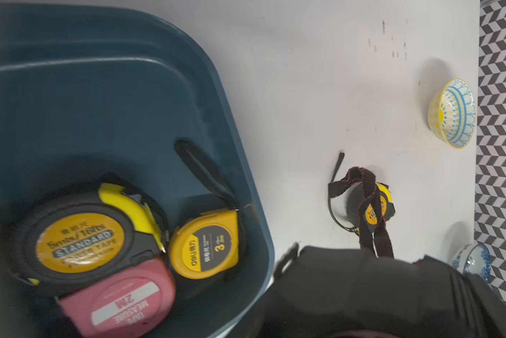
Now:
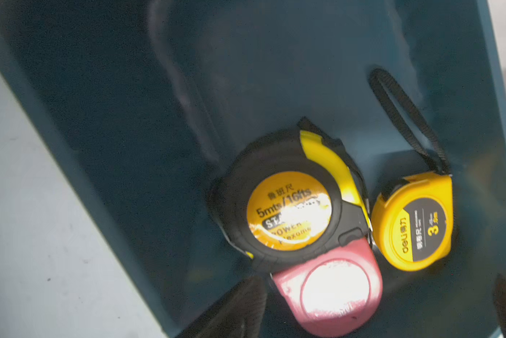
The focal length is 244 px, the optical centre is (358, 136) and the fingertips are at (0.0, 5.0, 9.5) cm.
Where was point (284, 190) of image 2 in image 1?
[78, 226]
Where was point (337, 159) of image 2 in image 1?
[133, 202]
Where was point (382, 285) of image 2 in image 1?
[175, 293]
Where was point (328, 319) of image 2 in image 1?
[118, 328]
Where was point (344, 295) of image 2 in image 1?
[135, 305]
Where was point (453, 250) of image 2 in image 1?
[241, 261]
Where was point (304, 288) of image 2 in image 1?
[93, 305]
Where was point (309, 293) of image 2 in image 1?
[98, 309]
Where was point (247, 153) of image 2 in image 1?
[43, 202]
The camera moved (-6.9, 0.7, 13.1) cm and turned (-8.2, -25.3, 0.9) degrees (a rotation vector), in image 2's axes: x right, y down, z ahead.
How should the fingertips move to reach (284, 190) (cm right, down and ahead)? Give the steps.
Match in image 1: (78, 226)
Lens distortion: small
With the camera's turn undone = (78, 226) rotated by (8.2, 25.3, -0.9) degrees = (257, 171)
Parallax in x = 257 - 284 = -27 px
Pixels from centre = 257 - 358 = -101 px
Depth = (focal length × move right - pixels from centre × move ahead) / parallax = (244 × (-6.9) - (-101) × 13.1) / (-27) = (-1683.6 - (-1323.1)) / (-27) = -360.5 / (-27) = 13.4 cm
Right of the camera ≈ -4.1 cm
Down from the camera ≈ 2.8 cm
From the fingertips = (right, down, depth) - fingertips = (-4.1, 2.8, 13.4) - (0.0, 5.0, 9.5) = (-4.1, -2.2, 3.9) cm
Would closing now pinch that exact spot? no
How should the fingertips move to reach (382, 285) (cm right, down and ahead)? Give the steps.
Match in image 1: (175, 293)
Lens distortion: small
With the camera's turn undone = (175, 293) rotated by (8.2, 25.3, -0.9) degrees = (316, 227)
Parallax in x = 316 - 382 = -66 px
Pixels from centre = 316 - 358 = -42 px
Depth = (focal length × move right - pixels from centre × move ahead) / parallax = (244 × (-6.9) - (-42) × 13.1) / (-66) = (-1683.6 - (-550.2)) / (-66) = -1133.4 / (-66) = 17.2 cm
Right of the camera ≈ 1.6 cm
Down from the camera ≈ 9.9 cm
From the fingertips = (right, down, depth) - fingertips = (1.6, 9.9, 17.2) - (0.0, 5.0, 9.5) = (1.6, 4.9, 7.7) cm
Would closing now pinch that exact spot? no
